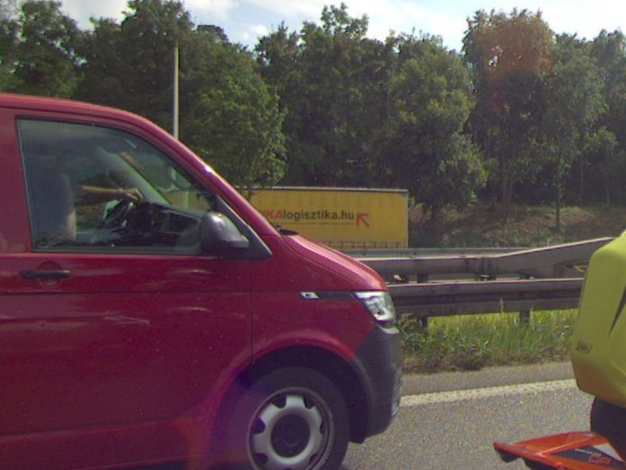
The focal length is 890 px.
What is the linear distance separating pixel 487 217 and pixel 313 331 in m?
2.58

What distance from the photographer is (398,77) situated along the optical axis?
59004 mm

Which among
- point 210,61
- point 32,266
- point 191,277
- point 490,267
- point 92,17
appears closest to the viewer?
point 490,267

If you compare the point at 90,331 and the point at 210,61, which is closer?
the point at 90,331

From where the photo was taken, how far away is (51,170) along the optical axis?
4.89m

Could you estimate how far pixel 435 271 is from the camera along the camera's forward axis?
187 centimetres

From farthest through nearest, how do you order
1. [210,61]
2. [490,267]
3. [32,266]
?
[210,61] > [32,266] > [490,267]

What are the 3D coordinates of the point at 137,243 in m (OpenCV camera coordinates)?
(-0.78, 0.03, 4.15)

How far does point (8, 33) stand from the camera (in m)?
60.5

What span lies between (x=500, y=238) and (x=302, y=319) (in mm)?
2659

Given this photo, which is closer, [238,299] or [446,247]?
[446,247]

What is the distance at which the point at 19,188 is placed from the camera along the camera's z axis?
487 cm

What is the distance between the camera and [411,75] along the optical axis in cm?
5872

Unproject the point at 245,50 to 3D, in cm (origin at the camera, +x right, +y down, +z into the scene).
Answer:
(-445, -1200, 6043)

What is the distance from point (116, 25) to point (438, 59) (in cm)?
2148

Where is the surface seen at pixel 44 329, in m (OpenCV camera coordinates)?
(-1.14, 0.39, 3.99)

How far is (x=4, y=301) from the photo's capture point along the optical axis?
12.9 ft

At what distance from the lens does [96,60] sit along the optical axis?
6146 centimetres

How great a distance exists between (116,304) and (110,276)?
13 centimetres

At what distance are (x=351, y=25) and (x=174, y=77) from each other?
23120mm

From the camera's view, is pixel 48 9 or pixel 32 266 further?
pixel 48 9

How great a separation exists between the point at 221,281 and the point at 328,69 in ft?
204

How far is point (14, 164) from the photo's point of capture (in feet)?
15.4
